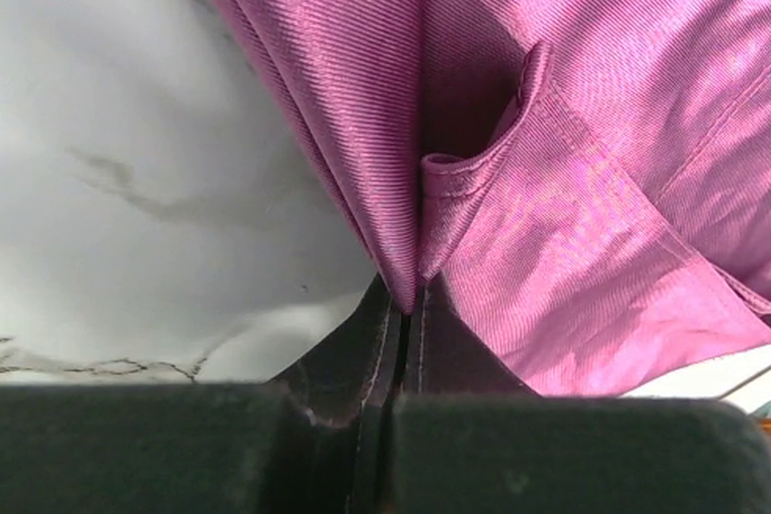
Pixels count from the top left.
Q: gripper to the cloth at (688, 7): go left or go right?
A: Right
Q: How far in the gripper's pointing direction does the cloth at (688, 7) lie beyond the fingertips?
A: 43 millimeters
